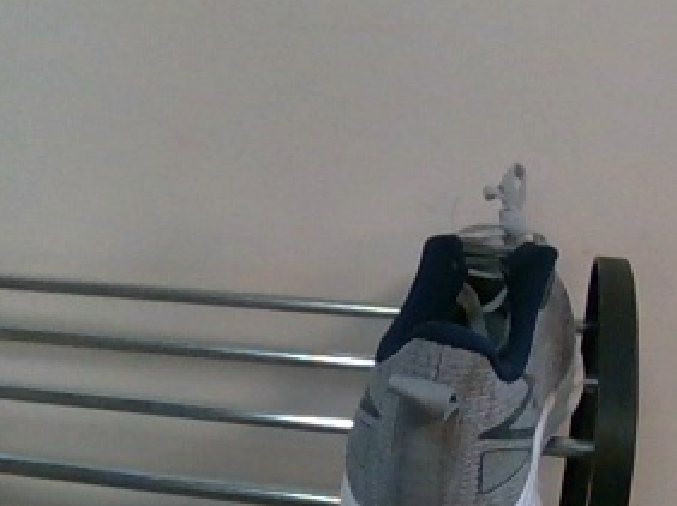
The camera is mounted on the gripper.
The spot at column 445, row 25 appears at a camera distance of 525 millimeters.
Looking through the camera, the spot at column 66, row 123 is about 591 millimeters away.
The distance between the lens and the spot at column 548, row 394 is 416 millimeters.
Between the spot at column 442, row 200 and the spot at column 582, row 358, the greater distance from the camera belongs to the spot at column 442, row 200.
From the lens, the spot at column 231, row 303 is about 590 millimeters away.
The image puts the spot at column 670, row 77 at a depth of 518 millimeters.
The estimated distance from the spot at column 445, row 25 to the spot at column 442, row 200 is 99 millimeters.
